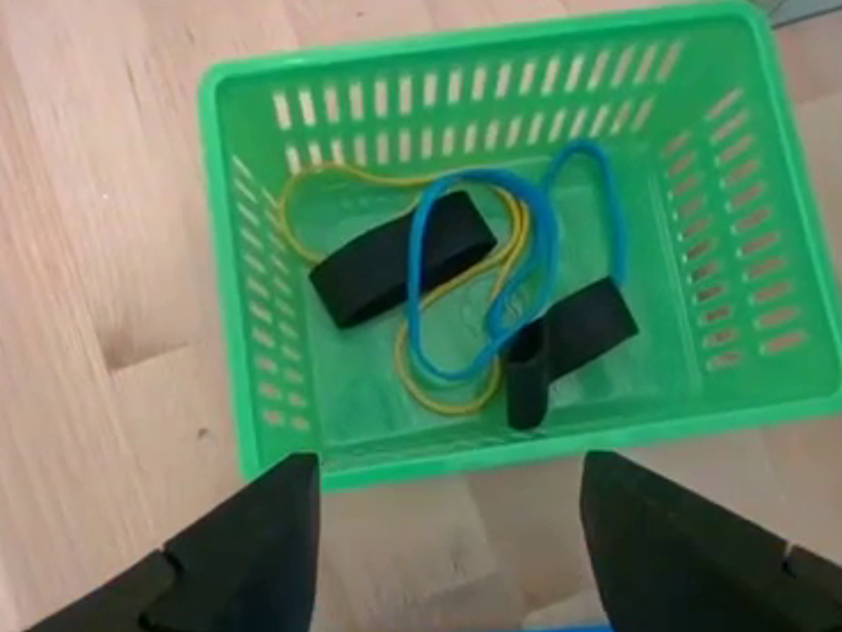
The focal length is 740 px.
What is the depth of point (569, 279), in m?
0.245
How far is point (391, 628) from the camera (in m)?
0.225
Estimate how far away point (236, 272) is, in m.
0.185
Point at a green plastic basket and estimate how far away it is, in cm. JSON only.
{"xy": [651, 80], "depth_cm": 22.2}
